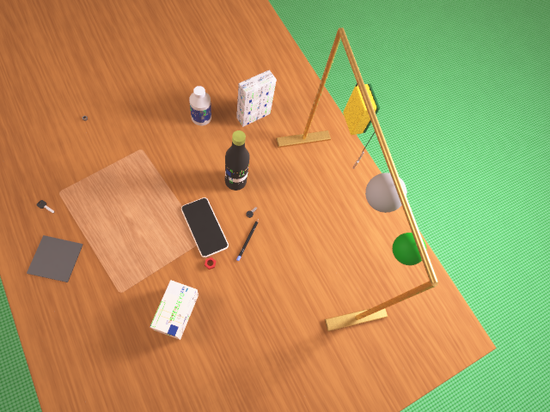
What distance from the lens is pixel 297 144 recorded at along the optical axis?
1.22 metres

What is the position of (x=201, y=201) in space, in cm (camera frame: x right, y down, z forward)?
(-19.5, -1.3, 111.3)

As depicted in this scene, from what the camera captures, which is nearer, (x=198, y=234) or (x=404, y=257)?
(x=404, y=257)

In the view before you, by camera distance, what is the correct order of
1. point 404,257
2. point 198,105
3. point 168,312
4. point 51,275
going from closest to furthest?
point 404,257 < point 168,312 < point 51,275 < point 198,105

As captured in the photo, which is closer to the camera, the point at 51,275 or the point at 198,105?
the point at 51,275

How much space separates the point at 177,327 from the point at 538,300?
6.325ft

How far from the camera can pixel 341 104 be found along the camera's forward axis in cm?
240.6

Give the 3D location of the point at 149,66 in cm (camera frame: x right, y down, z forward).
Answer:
(-37.9, -42.3, 127.0)

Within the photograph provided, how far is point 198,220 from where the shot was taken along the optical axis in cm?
109.2

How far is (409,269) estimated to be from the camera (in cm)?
111.9

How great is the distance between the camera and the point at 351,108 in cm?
85.4

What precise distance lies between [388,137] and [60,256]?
1.84 metres

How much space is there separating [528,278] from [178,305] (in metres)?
1.92

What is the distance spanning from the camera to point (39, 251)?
1.02 metres

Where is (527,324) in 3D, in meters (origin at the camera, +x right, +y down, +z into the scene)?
(1.224, 0.573, 2.035)

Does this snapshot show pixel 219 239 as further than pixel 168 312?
Yes

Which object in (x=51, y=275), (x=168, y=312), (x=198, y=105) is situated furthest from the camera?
(x=198, y=105)

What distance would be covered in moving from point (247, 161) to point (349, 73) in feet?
5.59

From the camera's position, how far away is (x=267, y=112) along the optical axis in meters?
1.24

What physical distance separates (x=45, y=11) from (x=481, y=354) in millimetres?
1594

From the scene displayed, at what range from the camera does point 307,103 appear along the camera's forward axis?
1.29 m

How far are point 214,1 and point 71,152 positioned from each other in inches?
27.36

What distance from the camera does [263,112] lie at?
48.27 inches
